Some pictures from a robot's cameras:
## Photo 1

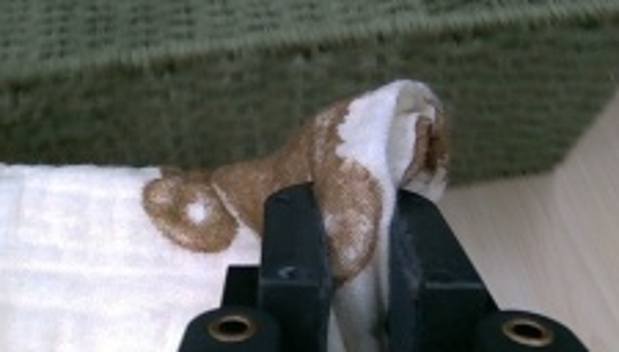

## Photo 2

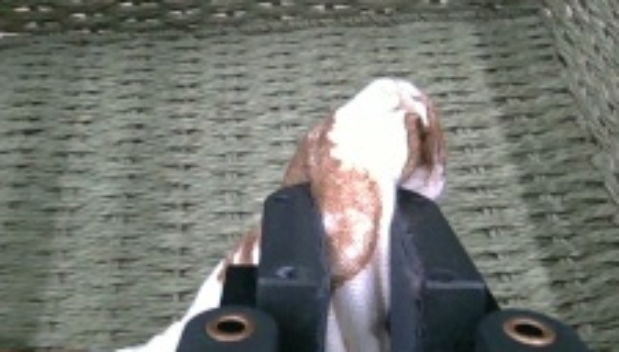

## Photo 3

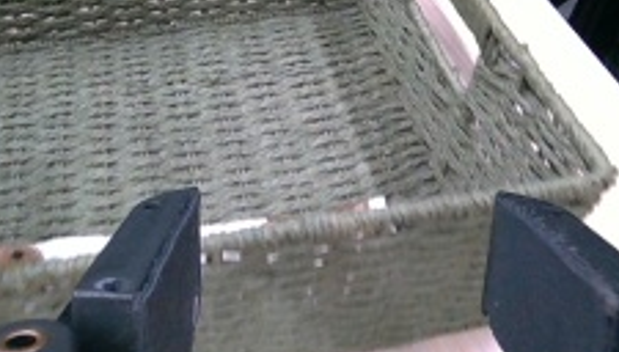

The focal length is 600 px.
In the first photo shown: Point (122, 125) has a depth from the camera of 8.6 in.
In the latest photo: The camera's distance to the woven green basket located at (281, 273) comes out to 7.9 in.
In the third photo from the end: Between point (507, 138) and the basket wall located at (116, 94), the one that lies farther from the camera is point (507, 138).
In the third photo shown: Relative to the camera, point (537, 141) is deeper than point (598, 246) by 6.3 in.
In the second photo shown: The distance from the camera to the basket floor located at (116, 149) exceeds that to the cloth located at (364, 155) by 6.9 in.
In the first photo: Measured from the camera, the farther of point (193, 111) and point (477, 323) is point (193, 111).
